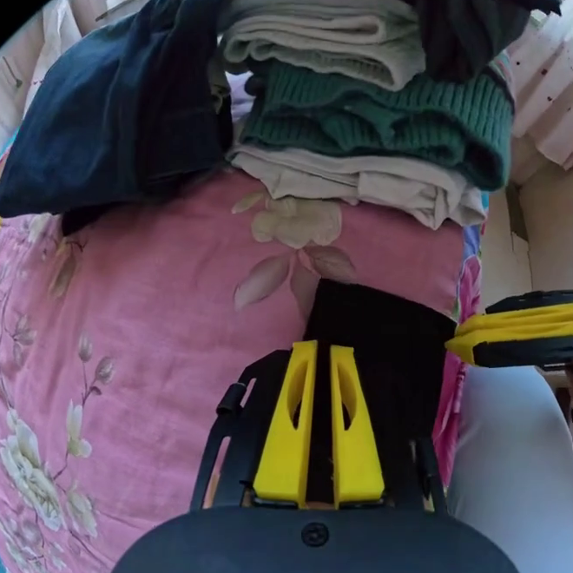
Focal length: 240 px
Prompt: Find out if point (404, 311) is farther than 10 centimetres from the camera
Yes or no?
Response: yes

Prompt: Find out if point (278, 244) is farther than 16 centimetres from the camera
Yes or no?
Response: yes

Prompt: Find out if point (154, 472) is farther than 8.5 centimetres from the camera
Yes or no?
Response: yes

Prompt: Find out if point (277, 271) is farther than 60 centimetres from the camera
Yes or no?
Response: no

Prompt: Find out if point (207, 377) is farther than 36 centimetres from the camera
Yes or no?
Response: no

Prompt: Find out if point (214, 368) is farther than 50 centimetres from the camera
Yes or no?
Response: no

